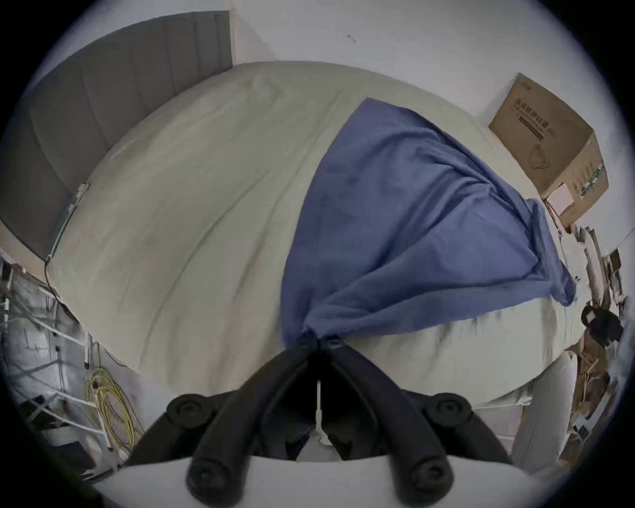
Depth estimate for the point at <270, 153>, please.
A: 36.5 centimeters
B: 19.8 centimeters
B
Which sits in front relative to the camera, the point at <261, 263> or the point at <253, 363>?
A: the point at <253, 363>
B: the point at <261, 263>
A
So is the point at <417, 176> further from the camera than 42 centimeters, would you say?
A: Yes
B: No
B
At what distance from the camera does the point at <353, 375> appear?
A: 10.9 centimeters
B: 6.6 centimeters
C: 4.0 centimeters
B
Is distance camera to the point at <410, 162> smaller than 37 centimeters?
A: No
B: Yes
B
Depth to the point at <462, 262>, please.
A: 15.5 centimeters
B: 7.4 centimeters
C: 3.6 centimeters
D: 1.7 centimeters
A
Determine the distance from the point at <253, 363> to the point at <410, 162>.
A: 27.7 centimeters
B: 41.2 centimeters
A
